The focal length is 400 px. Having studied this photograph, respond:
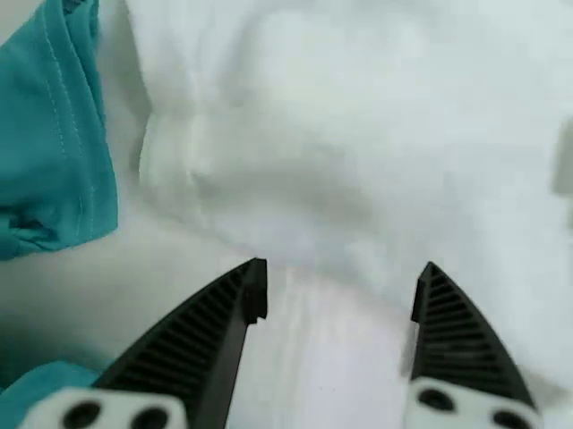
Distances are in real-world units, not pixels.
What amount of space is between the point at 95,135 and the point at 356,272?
0.122m

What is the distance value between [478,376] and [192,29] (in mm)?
145

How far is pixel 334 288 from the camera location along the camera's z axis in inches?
7.10

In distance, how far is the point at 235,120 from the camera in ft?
0.527

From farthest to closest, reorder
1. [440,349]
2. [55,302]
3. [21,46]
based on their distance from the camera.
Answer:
[55,302]
[21,46]
[440,349]

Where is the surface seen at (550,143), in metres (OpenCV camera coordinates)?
(0.102, -0.028, 0.157)

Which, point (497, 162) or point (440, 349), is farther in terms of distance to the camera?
point (497, 162)

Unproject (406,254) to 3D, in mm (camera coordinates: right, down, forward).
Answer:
(51, 16, 173)

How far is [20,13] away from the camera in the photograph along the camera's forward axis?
153 millimetres

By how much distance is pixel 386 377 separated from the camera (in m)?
0.194

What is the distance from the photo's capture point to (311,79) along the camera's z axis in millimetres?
155

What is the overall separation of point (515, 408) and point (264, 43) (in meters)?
0.137

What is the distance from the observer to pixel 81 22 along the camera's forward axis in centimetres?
14.9

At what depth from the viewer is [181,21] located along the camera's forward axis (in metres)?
0.152

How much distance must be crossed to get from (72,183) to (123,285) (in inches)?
2.04

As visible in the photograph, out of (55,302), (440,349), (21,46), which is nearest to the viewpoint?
(440,349)

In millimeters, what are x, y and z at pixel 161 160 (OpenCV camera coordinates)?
(-51, -23, 167)

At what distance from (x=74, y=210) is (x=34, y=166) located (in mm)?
22

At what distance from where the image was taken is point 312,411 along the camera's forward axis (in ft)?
0.659

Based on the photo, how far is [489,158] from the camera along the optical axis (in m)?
0.160

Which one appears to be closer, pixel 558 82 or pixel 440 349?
pixel 440 349

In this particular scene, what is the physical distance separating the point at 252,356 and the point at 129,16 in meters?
0.154
